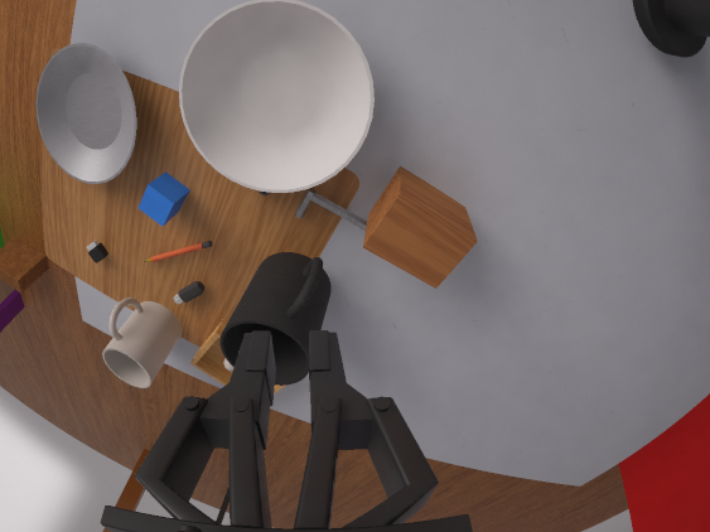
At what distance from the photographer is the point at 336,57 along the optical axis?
264 millimetres

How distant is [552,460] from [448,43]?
74.8 centimetres

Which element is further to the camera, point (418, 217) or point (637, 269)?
point (637, 269)

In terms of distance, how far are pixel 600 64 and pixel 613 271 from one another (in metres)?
0.229

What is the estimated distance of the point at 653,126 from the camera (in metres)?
0.261

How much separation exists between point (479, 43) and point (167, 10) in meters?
0.284

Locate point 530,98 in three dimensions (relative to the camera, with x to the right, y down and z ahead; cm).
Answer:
(15.7, -14.5, 27.4)

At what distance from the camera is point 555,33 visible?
0.237m

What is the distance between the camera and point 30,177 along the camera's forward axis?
4.058ft

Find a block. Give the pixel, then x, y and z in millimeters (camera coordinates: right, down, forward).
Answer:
(419, 228), at (51, -29, 287)

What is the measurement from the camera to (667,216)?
0.307 meters

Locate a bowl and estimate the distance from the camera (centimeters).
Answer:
(276, 95), 29.4 centimeters

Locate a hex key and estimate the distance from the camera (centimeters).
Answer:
(329, 206), 34.7 centimeters

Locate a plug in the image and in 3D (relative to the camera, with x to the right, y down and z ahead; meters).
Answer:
[189, 293], at (-0.209, 0.034, 0.429)

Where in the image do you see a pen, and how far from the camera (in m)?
(180,251), 0.401 m

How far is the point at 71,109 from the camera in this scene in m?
0.306

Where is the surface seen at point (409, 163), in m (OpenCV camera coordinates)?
(0.050, -0.093, 0.323)

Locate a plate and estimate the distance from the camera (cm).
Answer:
(86, 114), 31.0 cm

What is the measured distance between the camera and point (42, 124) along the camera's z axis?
0.299m

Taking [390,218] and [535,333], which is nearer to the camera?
[390,218]

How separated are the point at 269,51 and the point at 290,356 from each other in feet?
0.992

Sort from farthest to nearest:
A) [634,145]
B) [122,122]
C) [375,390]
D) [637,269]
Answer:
[375,390]
[637,269]
[122,122]
[634,145]

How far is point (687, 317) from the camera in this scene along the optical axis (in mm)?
375
